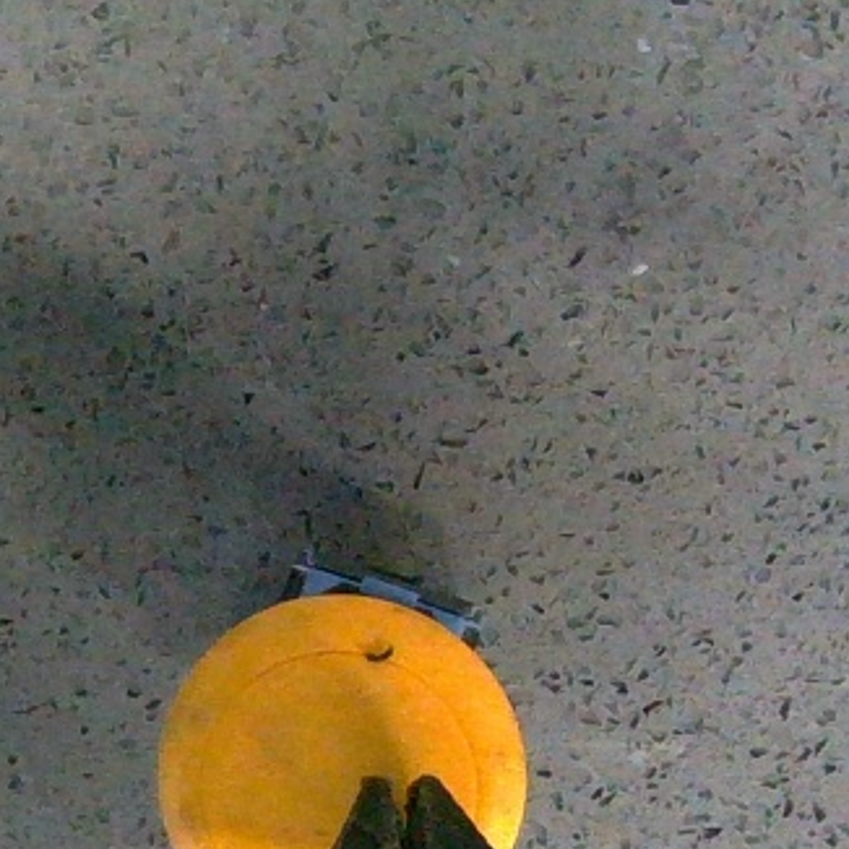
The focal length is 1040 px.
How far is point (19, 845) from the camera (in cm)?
17.7
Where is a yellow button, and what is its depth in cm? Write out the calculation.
Pixel: (298, 722)
Edges: (161, 804), (494, 676)
Apparent size = √((494 − 161)² + (804 − 676)²) = 357 px
Real size ≈ 3.5 cm
Depth = focal length × real size ÷ apparent size = 1040 × 3.5 ÷ 357 = 10.2 cm
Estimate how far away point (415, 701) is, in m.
0.098
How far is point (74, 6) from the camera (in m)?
0.168
